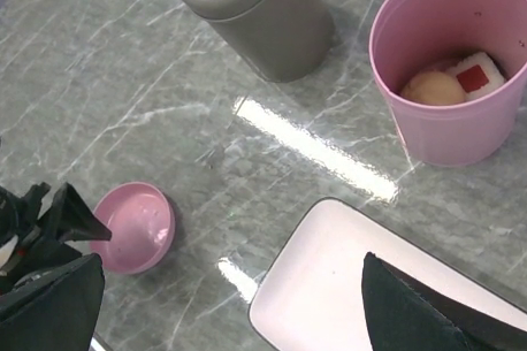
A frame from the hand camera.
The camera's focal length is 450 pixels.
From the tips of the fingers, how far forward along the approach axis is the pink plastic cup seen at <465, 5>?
Around 257 mm forward.
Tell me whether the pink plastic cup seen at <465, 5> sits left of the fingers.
No
